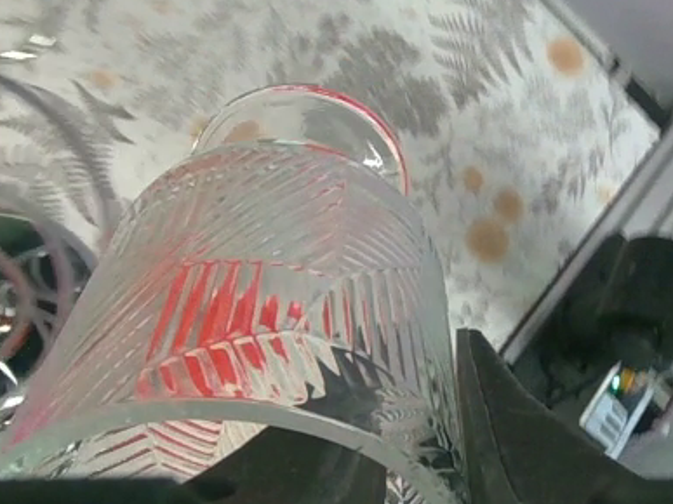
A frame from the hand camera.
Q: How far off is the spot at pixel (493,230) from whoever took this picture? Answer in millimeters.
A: 621 mm.
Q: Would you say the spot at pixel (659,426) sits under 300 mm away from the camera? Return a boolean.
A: False
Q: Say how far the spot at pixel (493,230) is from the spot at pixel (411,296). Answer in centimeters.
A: 51.1 cm.
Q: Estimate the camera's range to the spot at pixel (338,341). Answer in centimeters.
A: 10.4 cm.
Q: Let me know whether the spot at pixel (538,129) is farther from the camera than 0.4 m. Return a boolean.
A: True
